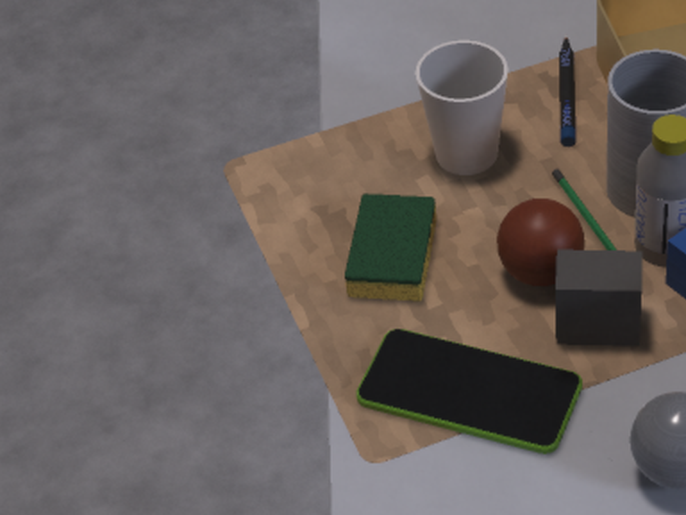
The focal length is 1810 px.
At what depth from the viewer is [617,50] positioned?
1471mm

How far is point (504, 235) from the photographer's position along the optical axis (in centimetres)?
134.9

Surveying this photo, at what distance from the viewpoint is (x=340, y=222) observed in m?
1.446

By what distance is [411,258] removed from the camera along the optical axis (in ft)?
4.519

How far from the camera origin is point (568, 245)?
133.7cm

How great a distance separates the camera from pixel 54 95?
2.610 metres

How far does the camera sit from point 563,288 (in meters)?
1.294

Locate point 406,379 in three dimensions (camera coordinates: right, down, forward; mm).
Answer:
(46, 89, 1319)

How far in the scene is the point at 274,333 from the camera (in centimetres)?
226.5

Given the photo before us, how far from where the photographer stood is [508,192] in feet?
4.764
